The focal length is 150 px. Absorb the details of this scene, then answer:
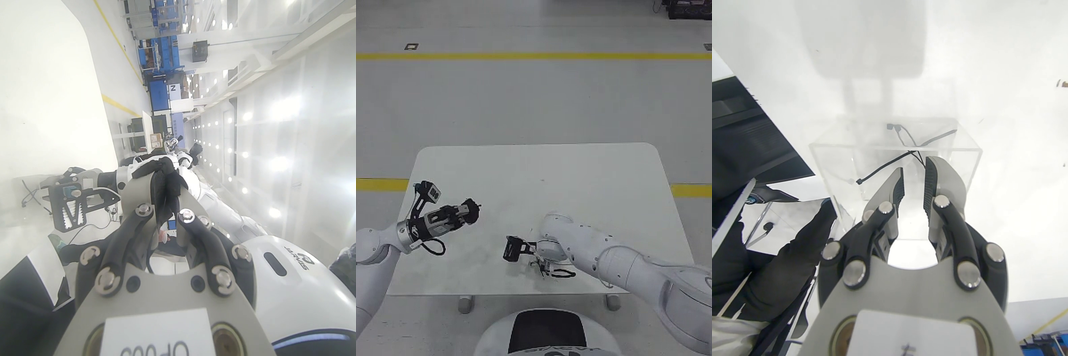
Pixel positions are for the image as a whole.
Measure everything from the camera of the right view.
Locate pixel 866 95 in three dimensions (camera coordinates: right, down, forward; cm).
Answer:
(-1.6, -5.8, 10.4)

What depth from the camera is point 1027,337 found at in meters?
3.48

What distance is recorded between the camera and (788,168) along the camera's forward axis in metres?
0.57

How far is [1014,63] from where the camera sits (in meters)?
0.08

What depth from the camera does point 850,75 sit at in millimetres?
98

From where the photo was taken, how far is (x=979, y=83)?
0.09m

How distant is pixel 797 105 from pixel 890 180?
85mm

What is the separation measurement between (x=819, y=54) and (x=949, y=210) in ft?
0.39

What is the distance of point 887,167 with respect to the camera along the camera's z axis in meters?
0.14

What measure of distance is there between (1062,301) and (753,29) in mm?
4045

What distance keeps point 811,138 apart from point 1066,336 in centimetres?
598.9

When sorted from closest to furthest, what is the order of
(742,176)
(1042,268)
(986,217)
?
(986,217), (1042,268), (742,176)

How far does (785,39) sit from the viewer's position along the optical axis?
0.09m

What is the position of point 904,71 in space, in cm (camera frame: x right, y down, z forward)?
(1.0, -6.9, 9.2)

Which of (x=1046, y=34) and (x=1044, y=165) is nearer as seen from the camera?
(x=1046, y=34)

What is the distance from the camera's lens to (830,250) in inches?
3.00

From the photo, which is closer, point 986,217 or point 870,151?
point 870,151
